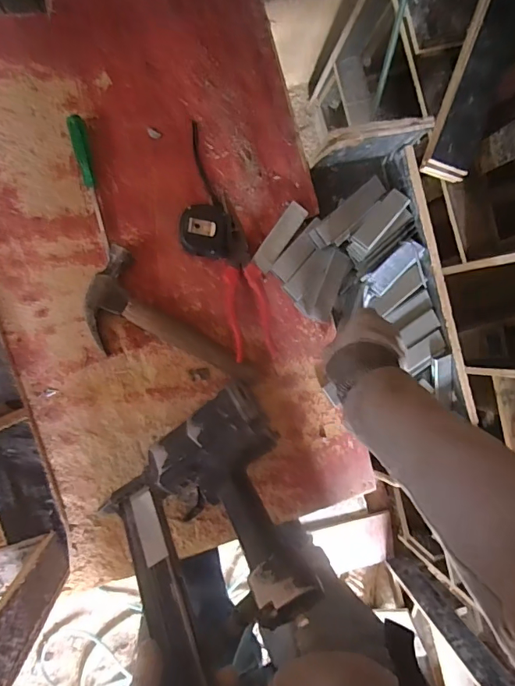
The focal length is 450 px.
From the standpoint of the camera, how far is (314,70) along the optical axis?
1135 mm

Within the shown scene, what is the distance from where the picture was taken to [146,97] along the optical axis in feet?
1.88

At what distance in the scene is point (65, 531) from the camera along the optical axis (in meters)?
0.57

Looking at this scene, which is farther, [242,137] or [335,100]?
[335,100]

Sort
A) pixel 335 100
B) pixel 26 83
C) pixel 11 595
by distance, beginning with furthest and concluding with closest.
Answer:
pixel 335 100, pixel 26 83, pixel 11 595

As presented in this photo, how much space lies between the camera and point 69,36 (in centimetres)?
55.7

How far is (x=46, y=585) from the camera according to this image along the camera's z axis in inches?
19.12

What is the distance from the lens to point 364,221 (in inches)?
24.08

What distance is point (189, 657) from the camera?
1.384ft

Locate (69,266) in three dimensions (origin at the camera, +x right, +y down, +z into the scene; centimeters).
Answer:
(-24.0, -9.7, 57.0)

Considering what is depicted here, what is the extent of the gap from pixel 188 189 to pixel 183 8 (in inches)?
8.94

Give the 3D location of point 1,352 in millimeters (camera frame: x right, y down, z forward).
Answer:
(-318, 12, 555)

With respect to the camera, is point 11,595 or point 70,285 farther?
point 70,285

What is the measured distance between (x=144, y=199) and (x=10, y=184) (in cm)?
16.3

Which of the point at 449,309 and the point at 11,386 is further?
the point at 449,309

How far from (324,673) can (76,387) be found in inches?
16.35

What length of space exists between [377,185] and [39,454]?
1.883ft

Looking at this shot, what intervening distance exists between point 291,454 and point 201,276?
10.83 inches

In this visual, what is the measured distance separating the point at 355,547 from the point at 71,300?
109.2cm

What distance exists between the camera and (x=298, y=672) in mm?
358

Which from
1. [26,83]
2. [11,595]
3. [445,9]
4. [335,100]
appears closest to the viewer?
[11,595]

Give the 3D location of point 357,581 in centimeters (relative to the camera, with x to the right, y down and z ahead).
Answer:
(29.8, 71.0, 132.7)

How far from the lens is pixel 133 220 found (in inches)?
22.88
